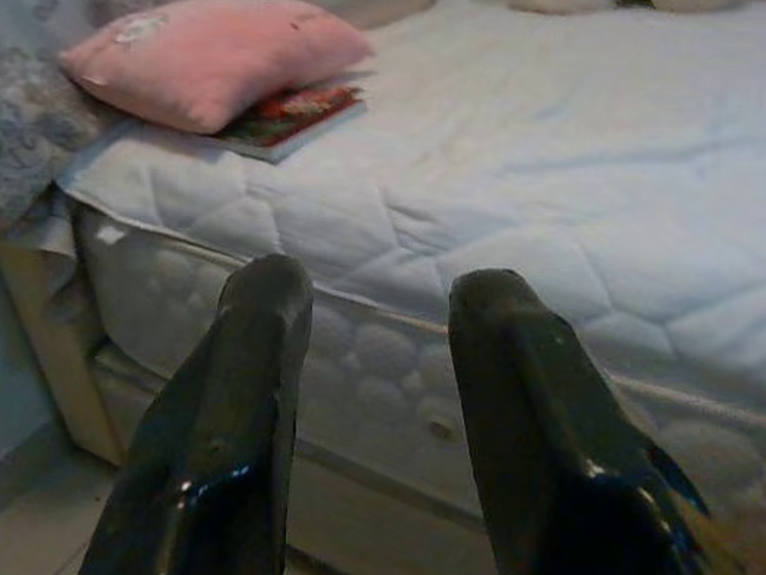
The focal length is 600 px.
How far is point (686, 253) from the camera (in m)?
0.454
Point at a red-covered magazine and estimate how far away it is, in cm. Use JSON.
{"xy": [293, 118], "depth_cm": 70.2}
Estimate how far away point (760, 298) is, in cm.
41.7
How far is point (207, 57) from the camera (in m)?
0.681
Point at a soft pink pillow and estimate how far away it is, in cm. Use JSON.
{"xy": [209, 59], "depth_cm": 68.0}
